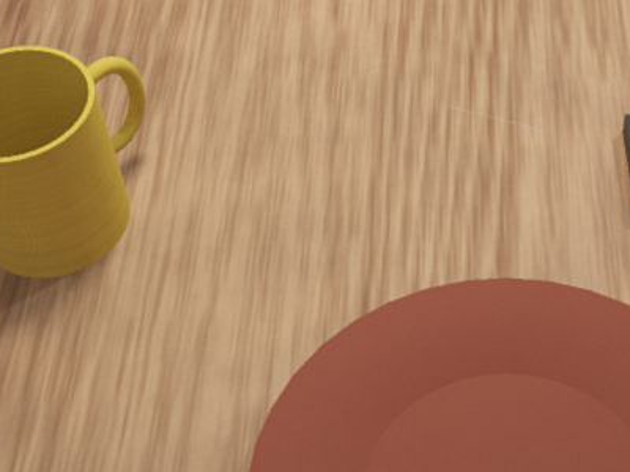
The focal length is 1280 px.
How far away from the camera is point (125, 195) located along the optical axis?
777mm

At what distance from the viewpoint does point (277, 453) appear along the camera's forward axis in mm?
658

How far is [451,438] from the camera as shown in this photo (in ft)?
2.183

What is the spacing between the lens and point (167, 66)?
0.868 m

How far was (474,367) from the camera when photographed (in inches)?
27.15

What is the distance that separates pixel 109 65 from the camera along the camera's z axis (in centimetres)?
74.8

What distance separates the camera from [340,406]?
0.676 m

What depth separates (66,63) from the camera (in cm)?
73.7

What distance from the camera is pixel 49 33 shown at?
35.38 inches
